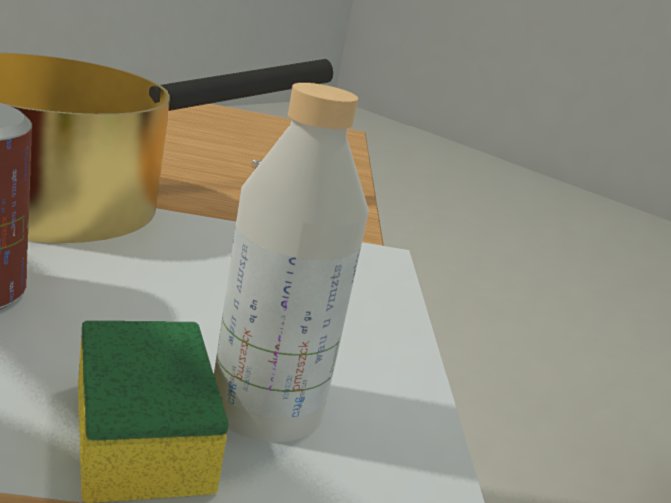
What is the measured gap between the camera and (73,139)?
522mm

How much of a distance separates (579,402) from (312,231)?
1.77 meters

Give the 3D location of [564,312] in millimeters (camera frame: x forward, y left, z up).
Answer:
(2455, -729, -193)

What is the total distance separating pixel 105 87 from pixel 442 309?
1.75 meters

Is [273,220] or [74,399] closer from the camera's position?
[273,220]

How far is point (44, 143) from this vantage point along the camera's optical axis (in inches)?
20.34

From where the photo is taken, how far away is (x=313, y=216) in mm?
344

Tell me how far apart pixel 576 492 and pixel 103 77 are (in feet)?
4.43

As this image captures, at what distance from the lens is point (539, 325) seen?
2.33m

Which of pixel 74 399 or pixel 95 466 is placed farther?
pixel 74 399

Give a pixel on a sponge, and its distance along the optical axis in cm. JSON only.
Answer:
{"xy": [148, 411], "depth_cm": 33.0}

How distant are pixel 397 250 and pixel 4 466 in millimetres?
387

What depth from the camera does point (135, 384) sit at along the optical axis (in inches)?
13.61

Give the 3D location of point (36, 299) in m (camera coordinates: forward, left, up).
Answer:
(0.475, 0.182, -0.029)

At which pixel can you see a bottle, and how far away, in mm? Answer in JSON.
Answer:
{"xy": [292, 272], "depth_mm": 353}

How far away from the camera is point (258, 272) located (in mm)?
357

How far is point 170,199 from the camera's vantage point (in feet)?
2.19

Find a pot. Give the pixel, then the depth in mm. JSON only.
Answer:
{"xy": [101, 152], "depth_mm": 537}

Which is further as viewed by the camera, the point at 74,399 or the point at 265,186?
the point at 74,399

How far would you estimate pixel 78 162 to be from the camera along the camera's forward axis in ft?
1.74
